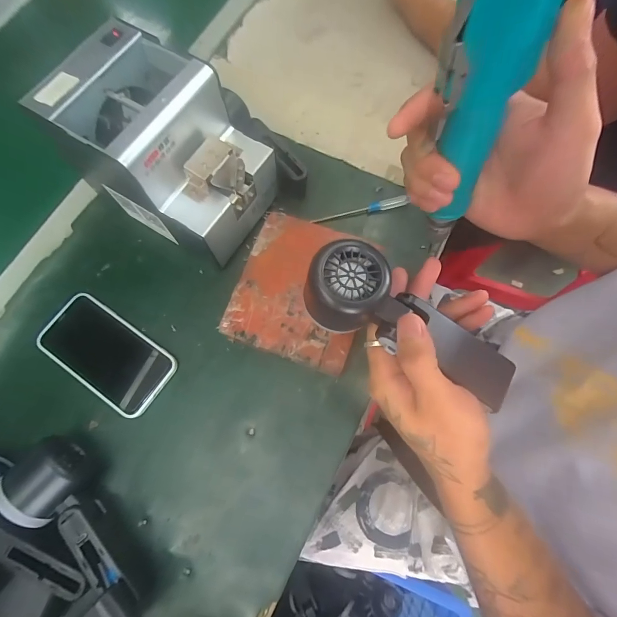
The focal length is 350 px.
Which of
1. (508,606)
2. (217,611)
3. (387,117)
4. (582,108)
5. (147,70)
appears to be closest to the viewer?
(582,108)

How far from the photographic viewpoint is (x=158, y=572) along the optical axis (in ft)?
1.053

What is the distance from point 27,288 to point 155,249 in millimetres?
146

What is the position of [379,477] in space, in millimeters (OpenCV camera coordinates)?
(101, 240, 498)

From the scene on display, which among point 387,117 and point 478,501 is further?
point 387,117

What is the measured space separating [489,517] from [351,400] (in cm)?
15.0

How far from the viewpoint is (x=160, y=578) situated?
31.9cm

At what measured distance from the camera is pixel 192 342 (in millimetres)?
385

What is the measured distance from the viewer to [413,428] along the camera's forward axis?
23.2 cm

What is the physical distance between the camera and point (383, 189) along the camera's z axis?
0.438 m

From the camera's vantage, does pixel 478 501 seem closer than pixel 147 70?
Yes

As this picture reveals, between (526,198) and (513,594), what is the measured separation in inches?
10.65

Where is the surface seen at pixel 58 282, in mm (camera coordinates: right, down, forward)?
(-288, -30, 404)

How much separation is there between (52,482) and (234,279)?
252mm

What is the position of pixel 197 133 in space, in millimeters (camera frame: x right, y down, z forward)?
(-108, -171, 343)

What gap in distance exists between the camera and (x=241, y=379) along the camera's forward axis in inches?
14.54

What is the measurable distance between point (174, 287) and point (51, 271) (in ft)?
0.468

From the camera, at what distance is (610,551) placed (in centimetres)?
22.1

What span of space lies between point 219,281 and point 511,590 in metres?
0.369

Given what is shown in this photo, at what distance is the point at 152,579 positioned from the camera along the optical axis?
31.8 cm

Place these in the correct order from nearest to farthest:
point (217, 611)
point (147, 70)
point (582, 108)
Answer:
point (582, 108) → point (217, 611) → point (147, 70)

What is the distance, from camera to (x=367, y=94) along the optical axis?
19.24 inches

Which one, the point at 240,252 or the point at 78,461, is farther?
the point at 240,252
